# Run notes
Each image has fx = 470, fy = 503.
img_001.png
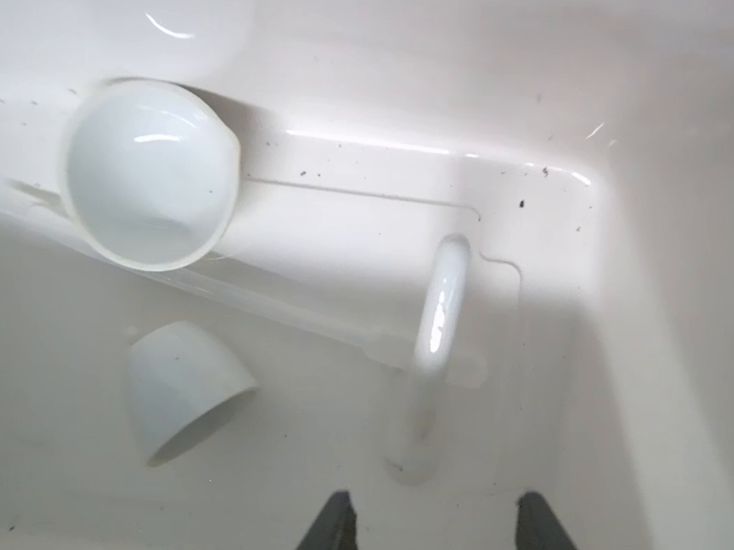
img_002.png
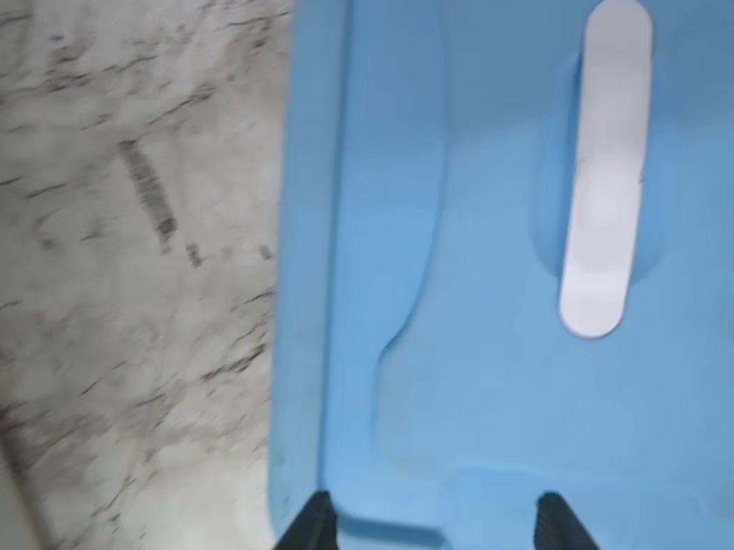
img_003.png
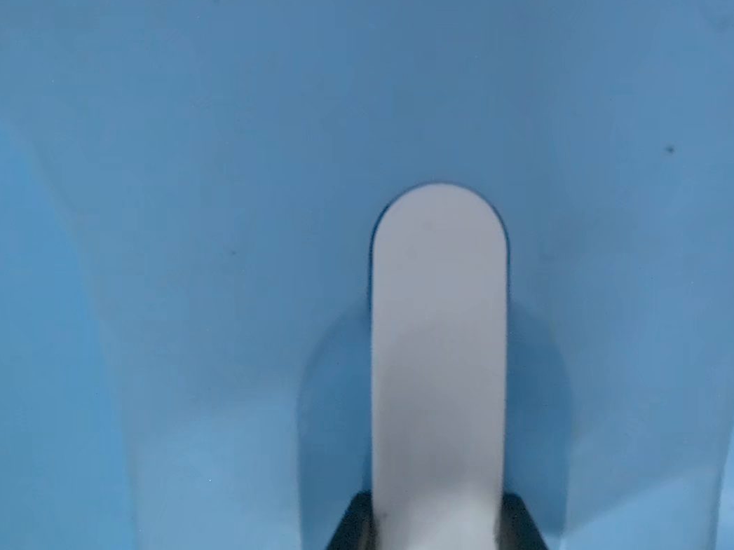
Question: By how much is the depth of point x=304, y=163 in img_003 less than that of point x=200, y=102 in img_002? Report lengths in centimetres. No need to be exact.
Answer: 12 centimetres

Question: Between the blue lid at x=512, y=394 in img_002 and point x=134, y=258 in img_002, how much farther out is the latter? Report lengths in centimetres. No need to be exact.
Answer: around 4 centimetres

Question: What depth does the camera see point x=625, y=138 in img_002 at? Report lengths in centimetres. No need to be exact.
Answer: around 15 centimetres

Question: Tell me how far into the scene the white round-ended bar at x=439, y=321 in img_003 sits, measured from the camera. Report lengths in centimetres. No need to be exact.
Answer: around 8 centimetres

